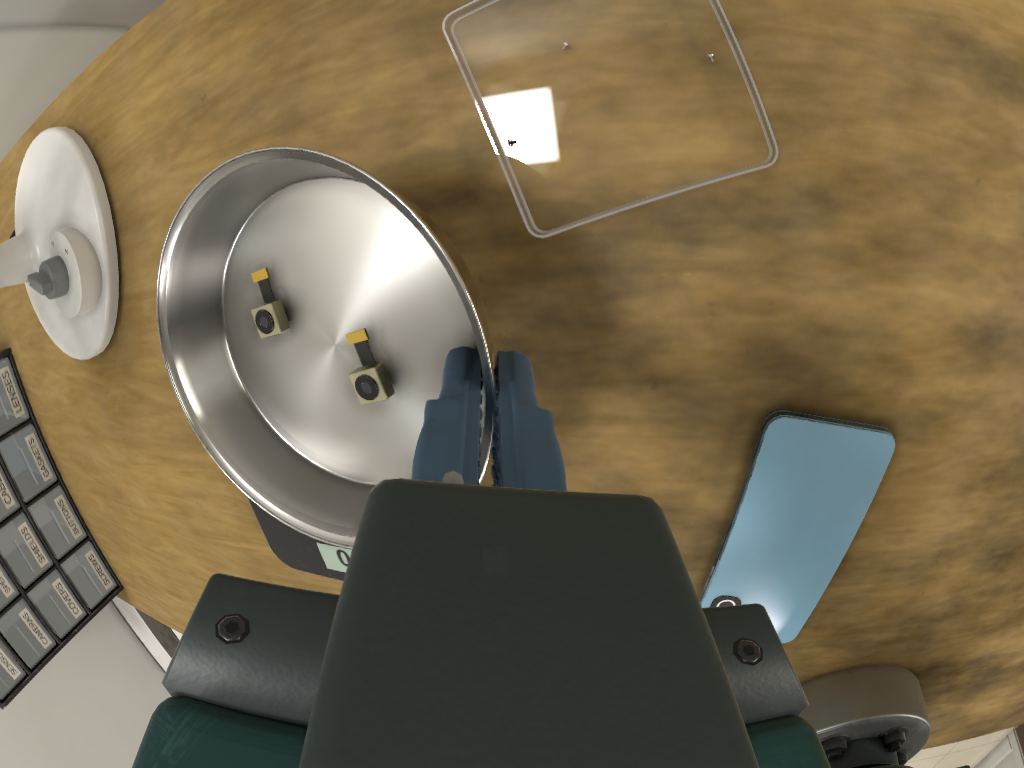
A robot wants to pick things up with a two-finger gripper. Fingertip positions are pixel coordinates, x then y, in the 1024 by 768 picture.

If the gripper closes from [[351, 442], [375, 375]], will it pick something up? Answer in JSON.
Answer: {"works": false, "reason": "finger_hits_object"}

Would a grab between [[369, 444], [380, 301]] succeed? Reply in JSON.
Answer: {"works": true}

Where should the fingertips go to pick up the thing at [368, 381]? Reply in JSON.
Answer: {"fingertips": [[342, 387], [415, 371]]}

